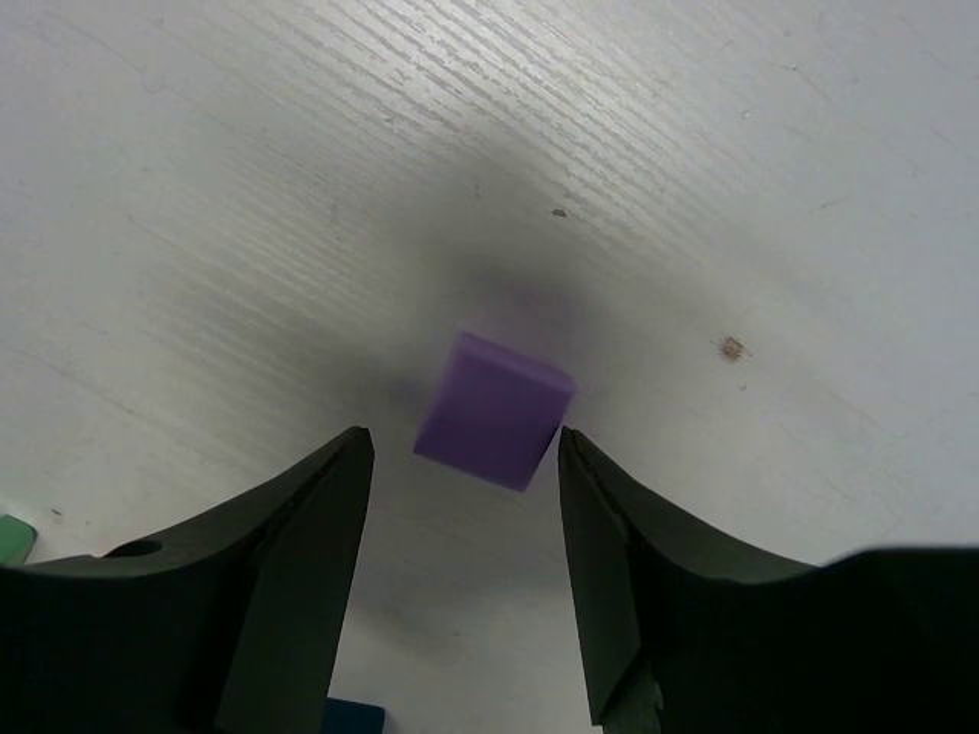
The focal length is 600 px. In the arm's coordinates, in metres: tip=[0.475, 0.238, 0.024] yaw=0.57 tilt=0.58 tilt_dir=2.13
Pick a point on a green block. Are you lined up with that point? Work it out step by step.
Green block: pixel (19, 535)
Spot straight below the gripper: (464, 442)
Error right in the picture ≈ -0.123 m
Error up in the picture ≈ -0.031 m
Picture right, in the arm's axes = (cos(yaw), sin(yaw)) = (cos(0.57), sin(0.57)) = (0.842, 0.540)
Picture up, in the arm's axes = (-sin(yaw), cos(yaw)) = (-0.540, 0.842)
Move = error right × picture right + error up × picture up = -0.123 × (0.842, 0.540) + (-0.031) × (-0.540, 0.842) = (-0.087, -0.093) m
Target = tip + move = (0.475, 0.238) + (-0.087, -0.093) = (0.388, 0.145) m
Distance to move = √((-0.087)² + (-0.093)²) = 0.127 m
Lined up (within 0.02 m)? 0.127 ≥ 0.02, so no
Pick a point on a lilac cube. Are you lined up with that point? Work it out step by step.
Lilac cube: pixel (494, 419)
Spot straight below the gripper: (464, 442)
Error right in the picture ≈ 0.008 m
Error up in the picture ≈ 0.010 m
Picture right, in the arm's axes = (cos(yaw), sin(yaw)) = (cos(0.57), sin(0.57)) = (0.842, 0.540)
Picture up, in the arm's axes = (-sin(yaw), cos(yaw)) = (-0.540, 0.842)
Move = error right × picture right + error up × picture up = 0.008 × (0.842, 0.540) + 0.010 × (-0.540, 0.842) = (0.001, 0.013) m
Target = tip + move = (0.475, 0.238) + (0.001, 0.013) = (0.476, 0.251) m
Distance to move = √(0.001² + 0.013²) = 0.013 m
Lined up (within 0.02 m)? 0.013 < 0.02, so yes
